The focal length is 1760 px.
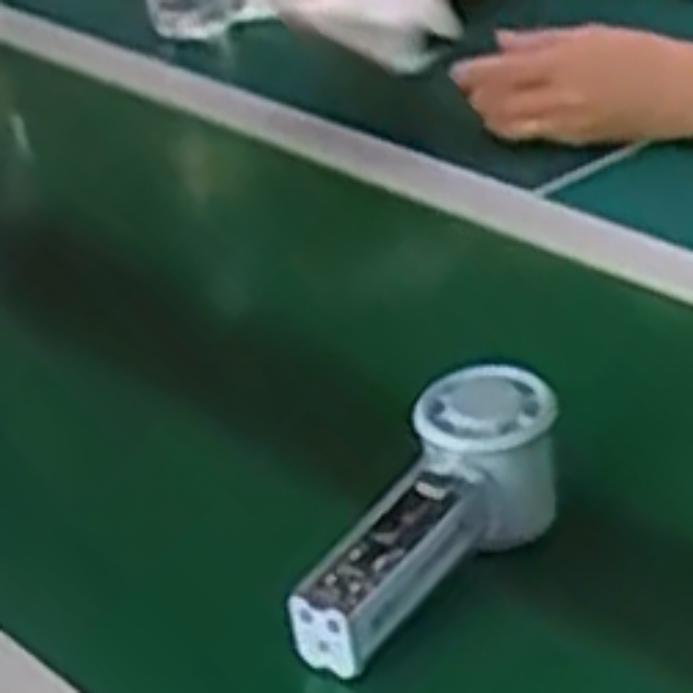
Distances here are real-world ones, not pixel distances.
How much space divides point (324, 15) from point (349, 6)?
0.056ft

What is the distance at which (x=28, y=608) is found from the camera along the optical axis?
1.321m

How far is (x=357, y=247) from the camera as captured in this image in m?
1.272

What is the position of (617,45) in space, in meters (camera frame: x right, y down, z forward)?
(0.163, -0.181, 1.067)

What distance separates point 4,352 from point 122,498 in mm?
207

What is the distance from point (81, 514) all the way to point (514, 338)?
1.138 feet

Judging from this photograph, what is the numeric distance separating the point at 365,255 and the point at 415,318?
68 mm

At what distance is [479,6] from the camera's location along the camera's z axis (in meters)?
1.357

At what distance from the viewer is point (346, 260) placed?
1275mm

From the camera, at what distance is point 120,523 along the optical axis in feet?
4.377

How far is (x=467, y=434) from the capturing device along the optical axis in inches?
28.02

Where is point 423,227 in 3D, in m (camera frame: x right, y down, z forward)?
(0.056, -0.086, 1.280)

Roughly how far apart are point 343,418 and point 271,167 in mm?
204

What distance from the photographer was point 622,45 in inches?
41.91

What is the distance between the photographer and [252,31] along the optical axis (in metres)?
1.387

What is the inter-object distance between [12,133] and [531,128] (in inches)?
25.03

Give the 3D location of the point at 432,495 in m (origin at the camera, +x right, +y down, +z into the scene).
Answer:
(0.034, 0.059, 0.698)

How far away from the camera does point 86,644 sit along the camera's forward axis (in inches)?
53.41
